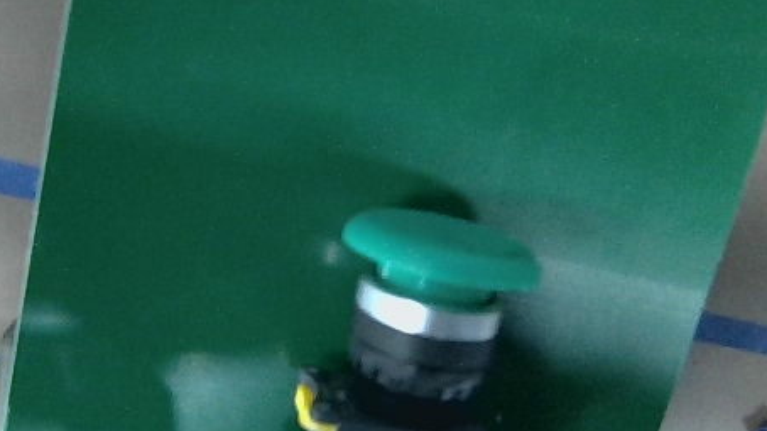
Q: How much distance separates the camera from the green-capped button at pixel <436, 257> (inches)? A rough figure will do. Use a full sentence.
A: Seen from the camera, the green-capped button at pixel <436, 257> lies at a depth of 6 in.
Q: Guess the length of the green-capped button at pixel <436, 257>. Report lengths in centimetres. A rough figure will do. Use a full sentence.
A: The object referred to as the green-capped button at pixel <436, 257> is roughly 4 cm long.
